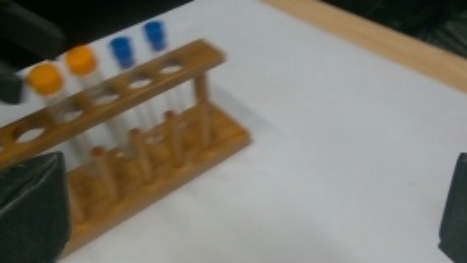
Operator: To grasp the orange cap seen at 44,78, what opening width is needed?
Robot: around 2.2 cm
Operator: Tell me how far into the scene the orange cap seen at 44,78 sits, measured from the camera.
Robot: around 24.3 cm
